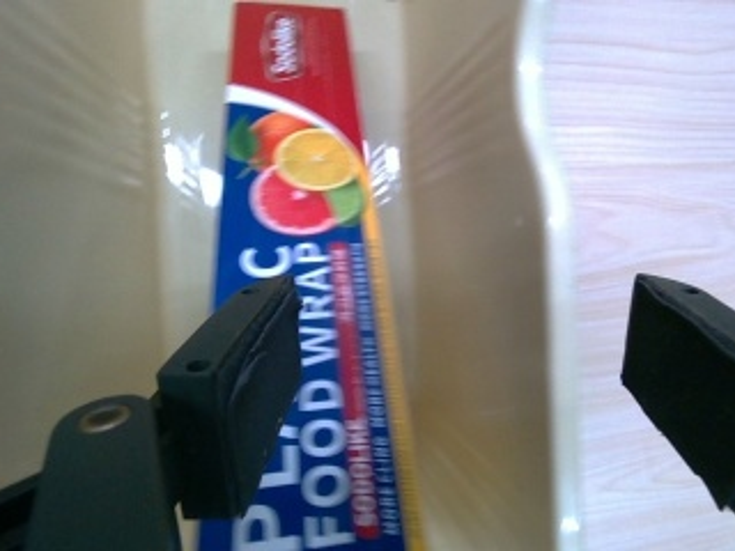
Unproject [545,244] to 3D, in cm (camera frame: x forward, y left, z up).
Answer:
(14.7, -5.4, 0.9)

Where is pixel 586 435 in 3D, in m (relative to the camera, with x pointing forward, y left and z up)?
(0.322, -0.147, -0.107)

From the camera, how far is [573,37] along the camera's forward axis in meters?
0.31

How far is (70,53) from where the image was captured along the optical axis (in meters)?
0.19

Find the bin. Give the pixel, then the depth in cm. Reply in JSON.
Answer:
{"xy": [478, 230], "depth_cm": 19.5}

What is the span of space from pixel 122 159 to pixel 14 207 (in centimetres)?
9.1

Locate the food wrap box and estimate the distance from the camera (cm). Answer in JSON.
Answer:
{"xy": [311, 265], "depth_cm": 15.5}

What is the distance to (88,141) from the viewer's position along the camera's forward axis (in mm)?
199

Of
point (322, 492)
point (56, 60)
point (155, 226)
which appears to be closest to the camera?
point (322, 492)

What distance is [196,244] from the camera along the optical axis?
27.3 cm

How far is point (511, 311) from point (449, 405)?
0.285 feet

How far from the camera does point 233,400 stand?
72mm

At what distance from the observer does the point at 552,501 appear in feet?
0.49

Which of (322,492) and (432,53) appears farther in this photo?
(432,53)

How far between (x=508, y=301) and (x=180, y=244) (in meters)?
0.18

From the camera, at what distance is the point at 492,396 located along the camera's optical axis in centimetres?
19.0

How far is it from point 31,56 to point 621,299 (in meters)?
0.33

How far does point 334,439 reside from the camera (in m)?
0.12

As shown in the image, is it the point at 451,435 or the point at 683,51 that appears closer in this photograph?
the point at 451,435
